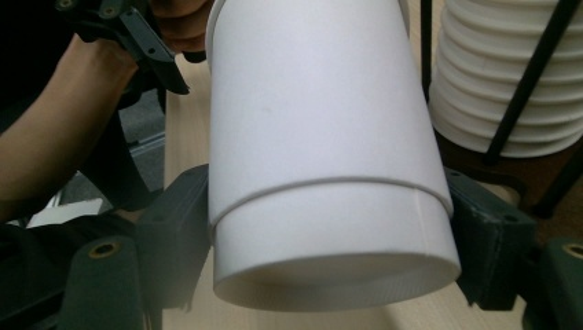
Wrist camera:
Measured in 3D, the distance from the spot at (239, 172) to the spot at (326, 114) is 2.1 centimeters.
From the viewpoint of this photo, the spot at (183, 270) is 6.3 centimeters away.
The spot at (442, 65) and the spot at (47, 256) sit about 33.4 centimeters from each other.
Along the viewing axis, the spot at (58, 121) lies beyond the spot at (239, 172) by 19.9 centimeters.
